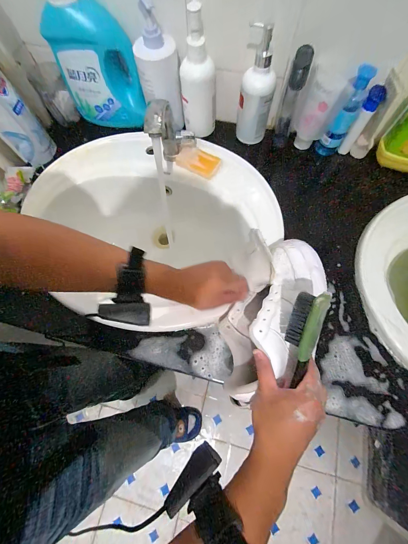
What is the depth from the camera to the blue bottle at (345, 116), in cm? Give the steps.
Opposite edges: (373, 66), (321, 156)
True size parallel to the image plane ≈ 20.7 cm
Apparent size = √((373 − 321)² + (156 − 66)²) = 104 px
Focal length ≈ 240 px
Depth = focal length × true size ÷ apparent size = 240 × 20.7 ÷ 104 = 47.8 cm
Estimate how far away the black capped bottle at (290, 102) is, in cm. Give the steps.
Opposite edges: (307, 44), (277, 147)
True size parallel to the image plane ≈ 21.3 cm
Apparent size = √((307 − 277)² + (147 − 44)²) = 107 px
Depth = focal length × true size ÷ apparent size = 240 × 21.3 ÷ 107 = 47.8 cm
